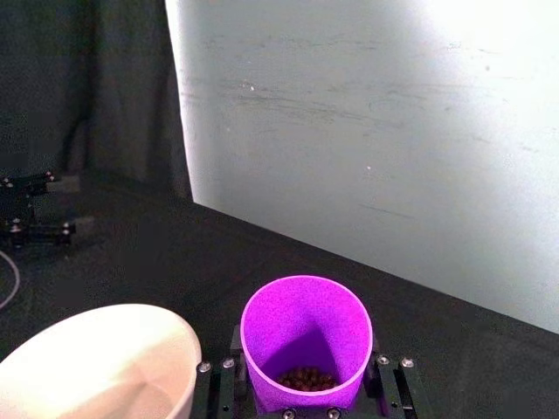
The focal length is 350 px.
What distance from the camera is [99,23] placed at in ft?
2.570

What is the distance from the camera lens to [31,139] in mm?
768

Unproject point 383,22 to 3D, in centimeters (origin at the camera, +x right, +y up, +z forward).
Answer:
(19.1, 34.5, 62.5)

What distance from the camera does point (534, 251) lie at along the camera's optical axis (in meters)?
0.616

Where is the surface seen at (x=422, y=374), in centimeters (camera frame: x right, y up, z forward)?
(13.4, -15.4, 31.7)

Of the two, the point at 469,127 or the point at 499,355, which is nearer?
the point at 499,355

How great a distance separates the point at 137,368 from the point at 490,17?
677 mm

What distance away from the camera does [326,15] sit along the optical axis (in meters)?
0.681

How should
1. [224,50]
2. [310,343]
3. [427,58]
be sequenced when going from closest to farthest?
[310,343] < [427,58] < [224,50]

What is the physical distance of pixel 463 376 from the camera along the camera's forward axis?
315mm

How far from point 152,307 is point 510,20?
0.638 meters

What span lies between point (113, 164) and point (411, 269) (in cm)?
79.3

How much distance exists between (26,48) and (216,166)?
1.651 feet

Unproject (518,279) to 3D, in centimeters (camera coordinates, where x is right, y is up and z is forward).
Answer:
(45.8, -13.4, 65.1)

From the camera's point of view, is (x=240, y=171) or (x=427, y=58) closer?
(x=427, y=58)

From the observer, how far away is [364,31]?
649 mm

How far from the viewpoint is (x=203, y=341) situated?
356 mm

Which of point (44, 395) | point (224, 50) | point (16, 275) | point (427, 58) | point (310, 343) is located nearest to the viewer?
point (310, 343)

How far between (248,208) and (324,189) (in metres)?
0.268

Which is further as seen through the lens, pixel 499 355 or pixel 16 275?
pixel 16 275

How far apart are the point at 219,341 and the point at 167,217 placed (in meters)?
0.301

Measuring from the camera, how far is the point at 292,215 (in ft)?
2.991

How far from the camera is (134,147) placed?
92.0cm
